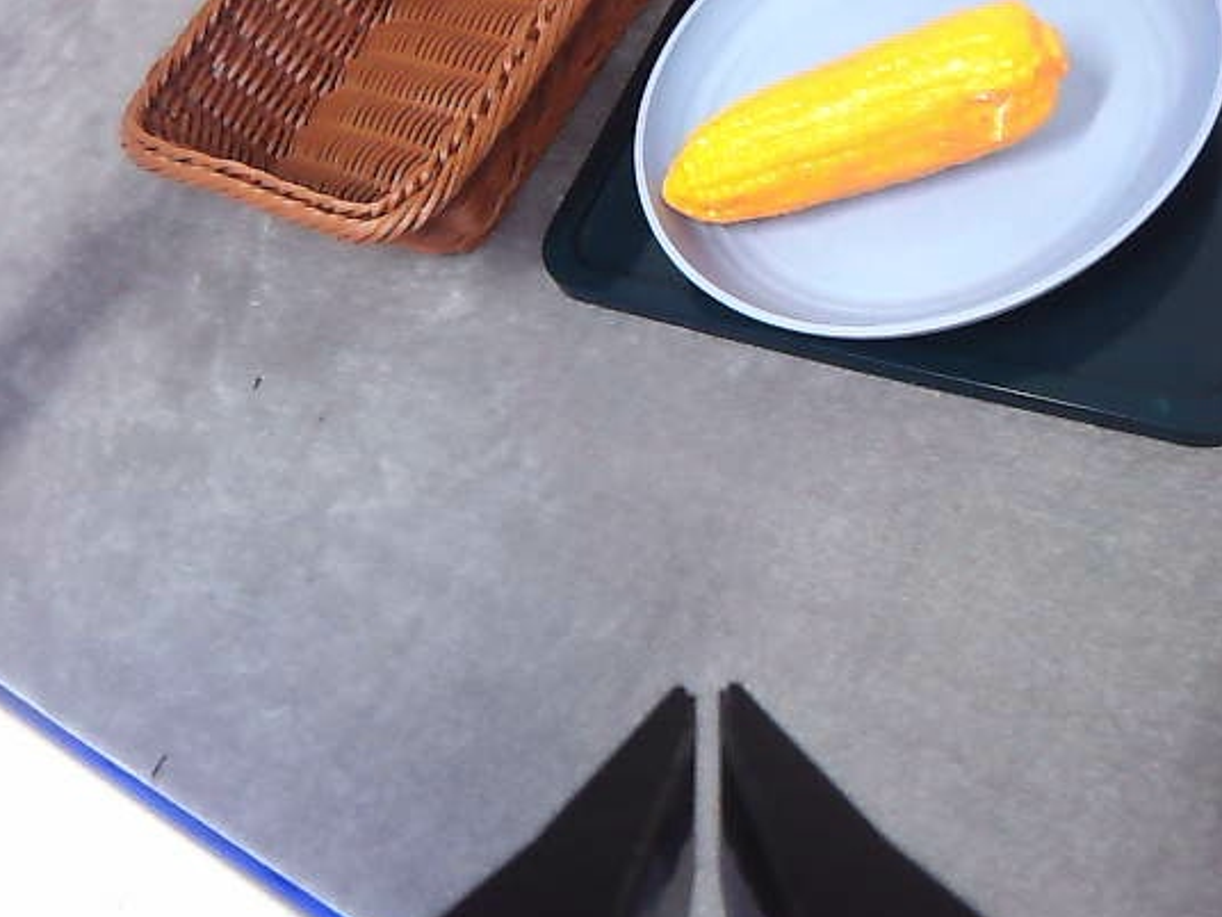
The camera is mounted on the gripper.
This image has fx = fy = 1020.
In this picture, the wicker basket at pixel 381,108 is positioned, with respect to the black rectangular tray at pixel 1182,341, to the left.
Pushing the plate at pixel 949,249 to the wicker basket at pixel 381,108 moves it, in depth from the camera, farther
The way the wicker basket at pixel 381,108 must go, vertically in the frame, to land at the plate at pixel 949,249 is down.
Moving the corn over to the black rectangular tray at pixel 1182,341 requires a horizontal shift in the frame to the right.
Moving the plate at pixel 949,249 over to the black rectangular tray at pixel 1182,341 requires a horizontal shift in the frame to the right.
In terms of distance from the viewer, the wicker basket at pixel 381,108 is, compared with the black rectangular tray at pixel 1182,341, farther.
